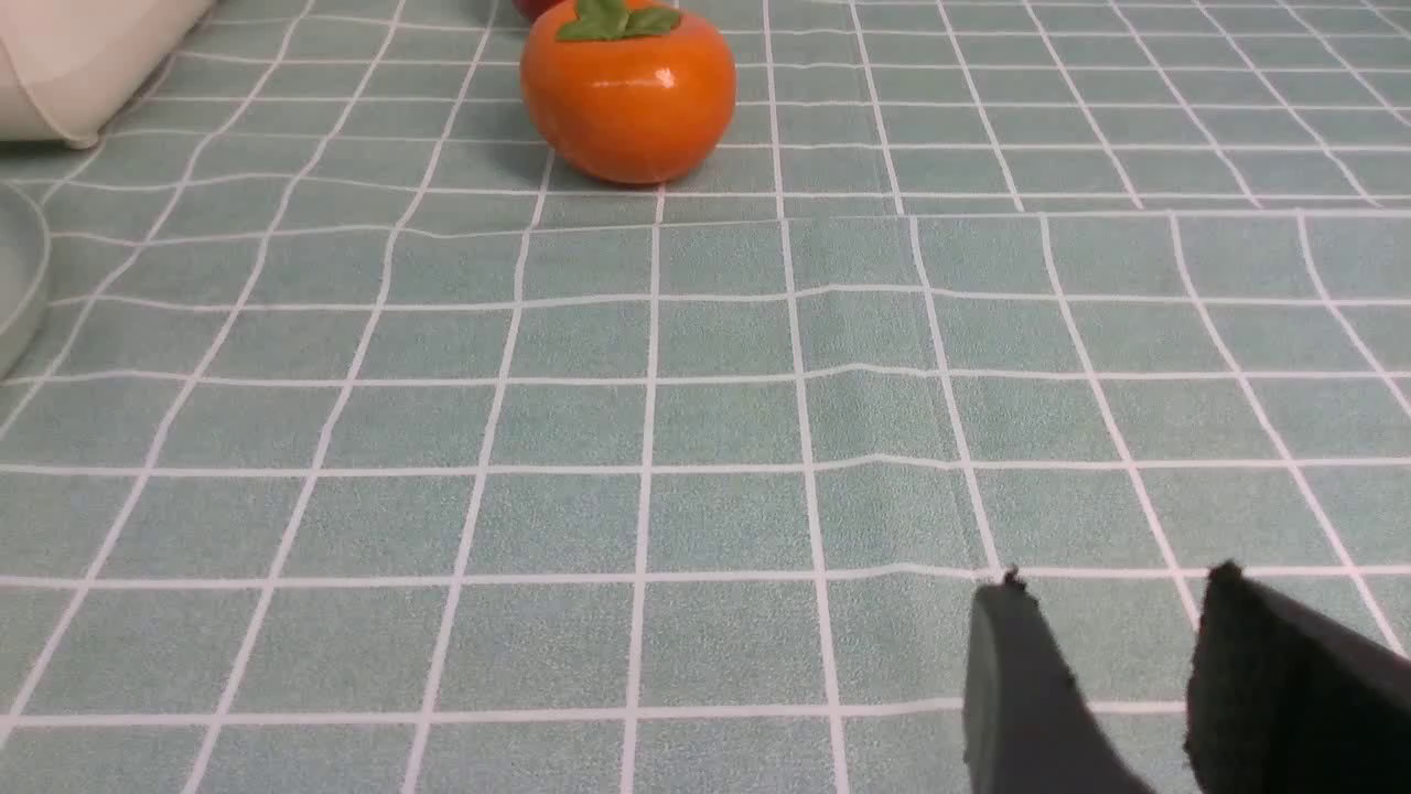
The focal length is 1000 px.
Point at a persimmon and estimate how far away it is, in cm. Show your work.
Pixel: (627, 89)
Opposite edges: (523, 93), (736, 93)
Apparent size = 736 - 523 = 213 px
Physical size ≈ 8.3 cm
Depth = focal length × physical size / apparent size = 1000 × 8.3 / 213 = 39.0 cm
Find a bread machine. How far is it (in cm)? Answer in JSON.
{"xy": [76, 55], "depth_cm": 39.1}
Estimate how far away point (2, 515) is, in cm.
28.2
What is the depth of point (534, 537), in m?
0.277
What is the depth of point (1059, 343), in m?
0.337
